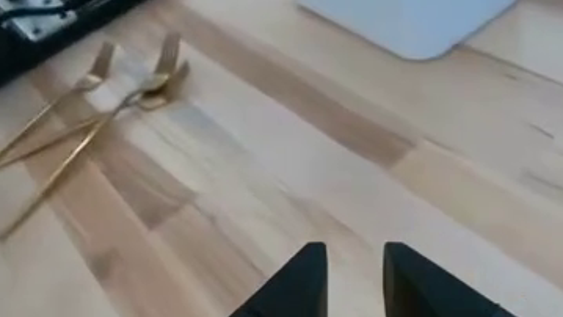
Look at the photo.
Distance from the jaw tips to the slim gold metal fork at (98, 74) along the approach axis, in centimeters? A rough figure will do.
The fingertips would draw level with the slim gold metal fork at (98, 74) after a forward move of 39 centimeters.
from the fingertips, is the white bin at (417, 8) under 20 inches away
Yes.
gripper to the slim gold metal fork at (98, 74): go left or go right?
For alignment with the slim gold metal fork at (98, 74), the direction of travel is left.
